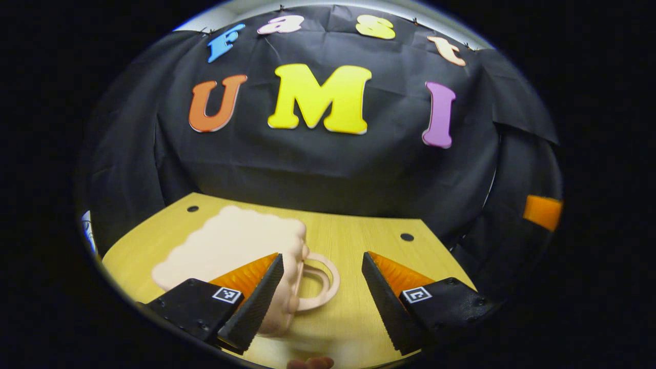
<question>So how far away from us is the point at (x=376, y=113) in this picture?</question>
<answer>18.1 in</answer>
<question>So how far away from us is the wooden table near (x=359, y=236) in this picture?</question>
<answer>19.0 in</answer>
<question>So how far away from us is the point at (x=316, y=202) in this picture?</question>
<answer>23.1 in</answer>
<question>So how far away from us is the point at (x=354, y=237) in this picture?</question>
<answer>18.7 in</answer>
